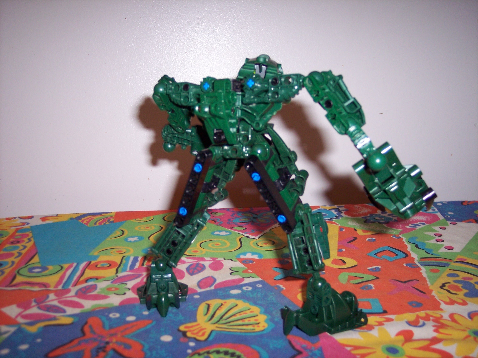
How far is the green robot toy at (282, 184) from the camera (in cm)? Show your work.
Edge pixels: (163, 77), (365, 323)
True size ~ 21.4 cm
Size in the image = sqrt((365 - 163)**2 + (323 - 77)**2) = 318 px
Focal length ~ 540 px
Distance from the camera = focal length * true size / size in the image = 540 * 21.4 / 318 = 36.3 cm
